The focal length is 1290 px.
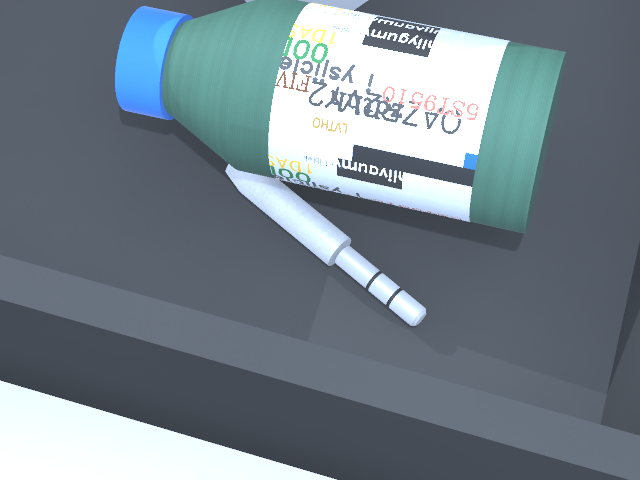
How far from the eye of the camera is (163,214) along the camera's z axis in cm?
37.4

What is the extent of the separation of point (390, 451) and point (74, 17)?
0.586 feet

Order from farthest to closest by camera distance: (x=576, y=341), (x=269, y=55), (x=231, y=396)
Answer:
(x=576, y=341)
(x=269, y=55)
(x=231, y=396)

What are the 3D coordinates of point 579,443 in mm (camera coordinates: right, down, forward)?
(55, 43, 274)

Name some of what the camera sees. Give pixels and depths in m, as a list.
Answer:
- plug [323, 239]: 0.361 m

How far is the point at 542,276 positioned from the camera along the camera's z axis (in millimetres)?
367

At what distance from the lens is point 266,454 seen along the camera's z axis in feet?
1.128

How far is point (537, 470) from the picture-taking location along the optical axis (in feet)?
0.932

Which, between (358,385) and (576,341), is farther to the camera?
(576,341)

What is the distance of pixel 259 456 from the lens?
34.8 centimetres

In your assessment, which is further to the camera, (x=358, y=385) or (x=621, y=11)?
(x=621, y=11)

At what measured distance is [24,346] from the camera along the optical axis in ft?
1.038

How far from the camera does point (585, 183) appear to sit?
0.379m

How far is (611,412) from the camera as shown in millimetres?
335

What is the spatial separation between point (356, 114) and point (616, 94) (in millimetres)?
102

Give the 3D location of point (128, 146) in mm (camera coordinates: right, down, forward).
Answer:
(-57, -28, 383)

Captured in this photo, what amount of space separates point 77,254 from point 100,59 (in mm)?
65

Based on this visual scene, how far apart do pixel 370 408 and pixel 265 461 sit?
0.077 metres
